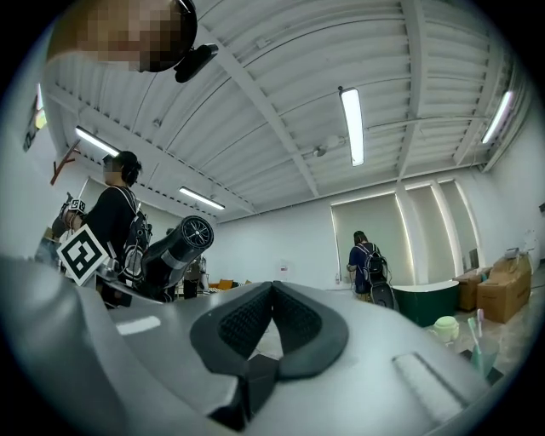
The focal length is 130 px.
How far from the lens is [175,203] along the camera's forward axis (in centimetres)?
356.3

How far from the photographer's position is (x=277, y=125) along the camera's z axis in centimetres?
140.1

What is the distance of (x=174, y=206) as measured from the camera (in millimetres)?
3547

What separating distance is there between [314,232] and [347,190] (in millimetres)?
1227

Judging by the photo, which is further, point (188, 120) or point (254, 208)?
point (254, 208)

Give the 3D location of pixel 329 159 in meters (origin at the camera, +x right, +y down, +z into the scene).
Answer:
(1.051, -1.054, 2.118)

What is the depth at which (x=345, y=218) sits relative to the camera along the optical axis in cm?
273.9

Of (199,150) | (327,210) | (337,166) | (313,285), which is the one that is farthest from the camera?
(327,210)

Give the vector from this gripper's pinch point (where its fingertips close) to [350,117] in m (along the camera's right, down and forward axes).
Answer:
(0.858, -1.148, 0.957)

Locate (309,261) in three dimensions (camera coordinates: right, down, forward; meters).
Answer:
(0.844, 1.011, 2.771)

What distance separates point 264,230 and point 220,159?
2189 mm

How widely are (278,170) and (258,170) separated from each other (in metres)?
0.404

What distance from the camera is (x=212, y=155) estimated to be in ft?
6.643

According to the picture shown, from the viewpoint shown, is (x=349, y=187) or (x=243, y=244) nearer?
(x=349, y=187)

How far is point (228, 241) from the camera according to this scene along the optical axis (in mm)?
4221

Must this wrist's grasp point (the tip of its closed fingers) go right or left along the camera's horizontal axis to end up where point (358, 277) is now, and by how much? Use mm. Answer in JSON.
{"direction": "right", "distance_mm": 1277}

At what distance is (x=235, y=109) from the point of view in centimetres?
133.0

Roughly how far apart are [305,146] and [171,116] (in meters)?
2.071

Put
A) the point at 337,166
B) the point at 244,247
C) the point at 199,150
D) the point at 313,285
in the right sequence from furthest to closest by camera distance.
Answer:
the point at 244,247
the point at 313,285
the point at 337,166
the point at 199,150

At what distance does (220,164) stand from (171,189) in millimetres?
1904

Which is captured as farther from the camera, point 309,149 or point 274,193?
point 274,193

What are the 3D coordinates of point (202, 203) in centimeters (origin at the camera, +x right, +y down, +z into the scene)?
(-222.5, -42.6, 378.3)

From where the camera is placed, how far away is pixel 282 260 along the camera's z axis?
3.045m

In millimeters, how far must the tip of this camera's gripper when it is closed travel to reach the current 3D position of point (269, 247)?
3370

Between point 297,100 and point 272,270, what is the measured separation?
336.9 centimetres

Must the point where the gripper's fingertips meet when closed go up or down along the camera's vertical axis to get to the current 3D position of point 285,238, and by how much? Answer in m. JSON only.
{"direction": "down", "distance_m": 0.477}

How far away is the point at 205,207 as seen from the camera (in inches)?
158.23
